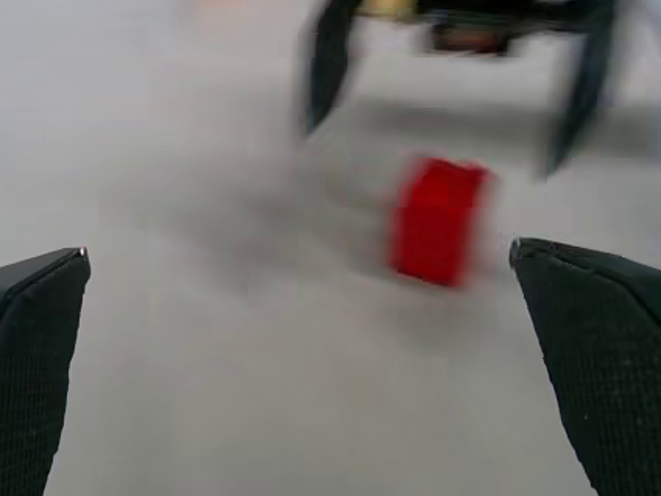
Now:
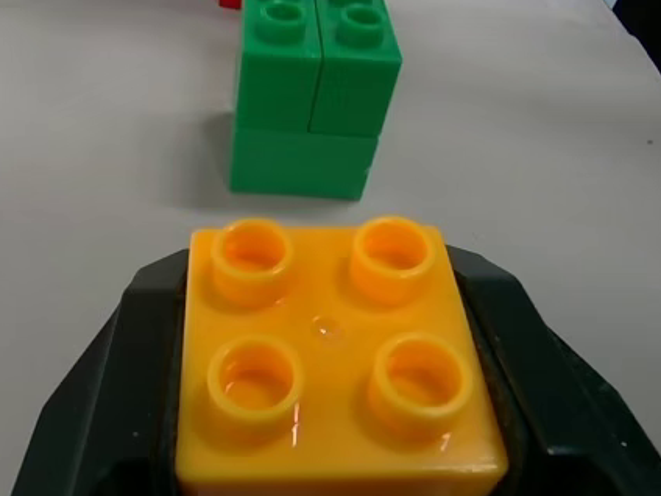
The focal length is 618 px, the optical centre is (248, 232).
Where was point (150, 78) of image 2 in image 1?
[314, 344]
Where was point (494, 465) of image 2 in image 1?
out of view
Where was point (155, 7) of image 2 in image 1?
[330, 275]
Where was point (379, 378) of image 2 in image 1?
out of view
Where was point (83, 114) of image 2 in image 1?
[259, 372]
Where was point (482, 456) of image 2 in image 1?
out of view
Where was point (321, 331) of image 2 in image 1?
out of view
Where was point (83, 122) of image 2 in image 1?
[258, 379]
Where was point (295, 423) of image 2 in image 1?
out of view
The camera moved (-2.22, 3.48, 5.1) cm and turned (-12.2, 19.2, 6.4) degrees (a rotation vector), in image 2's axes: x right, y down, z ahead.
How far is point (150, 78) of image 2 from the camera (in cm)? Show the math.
Same point in image 1: (314, 344)
Lens distortion: small
Without the rotation = (314, 344) rotated by (12.2, -19.2, -6.4) degrees = (109, 215)
Parallax in y = 215 − 78 = 137 px
Pixels from centre = 215 − 232 = -17 px
Depth = (focal length × move down − pixels from centre × move ahead) / parallax = (618 × 3.48 − (-17) × 5.1) / 137 = (2150.64 − (-86.7)) / 137 = 2237.34 / 137 = 16.3 cm
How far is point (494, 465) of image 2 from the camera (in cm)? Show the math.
Same point in image 1: out of view, so can't triangulate
Estimated depth ≈ 6.0 cm
